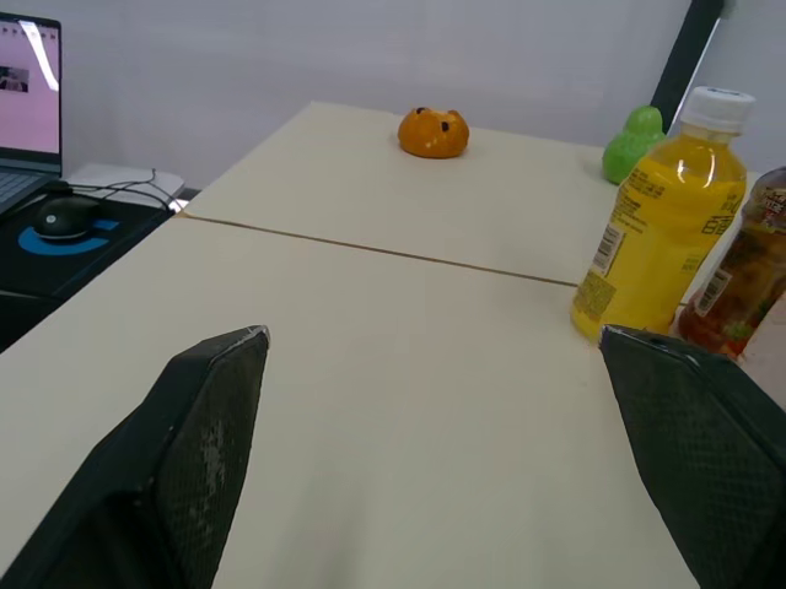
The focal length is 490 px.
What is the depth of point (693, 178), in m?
0.241
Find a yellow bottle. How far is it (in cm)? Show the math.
Position in the image: (651, 221)
Edges: (619, 188), (714, 243)
Size in the image = sqrt((714 - 619)^2 + (243 - 188)^2) = 110 px
Physical size ≈ 5.7 cm
Depth = focal length * physical size / size in the image = 490 * 5.7 / 110 = 25.4 cm
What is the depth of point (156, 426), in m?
0.062
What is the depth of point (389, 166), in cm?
53.1
